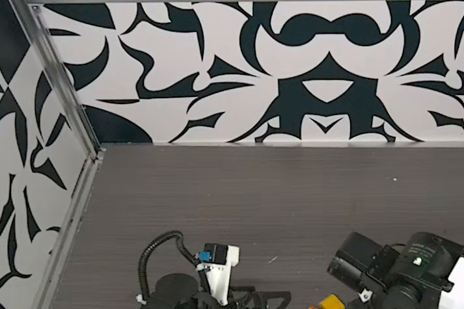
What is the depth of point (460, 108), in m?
1.199
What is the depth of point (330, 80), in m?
1.128
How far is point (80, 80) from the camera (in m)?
1.125
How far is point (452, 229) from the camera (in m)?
1.076
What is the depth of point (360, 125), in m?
1.234
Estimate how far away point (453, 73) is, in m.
1.124
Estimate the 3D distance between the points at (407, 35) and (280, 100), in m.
0.321
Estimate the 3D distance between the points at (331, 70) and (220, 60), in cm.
24.7
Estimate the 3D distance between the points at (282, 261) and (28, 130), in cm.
58.3
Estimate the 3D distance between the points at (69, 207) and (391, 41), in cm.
83.4
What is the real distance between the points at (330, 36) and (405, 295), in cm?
68.9
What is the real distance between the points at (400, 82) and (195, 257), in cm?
65.1
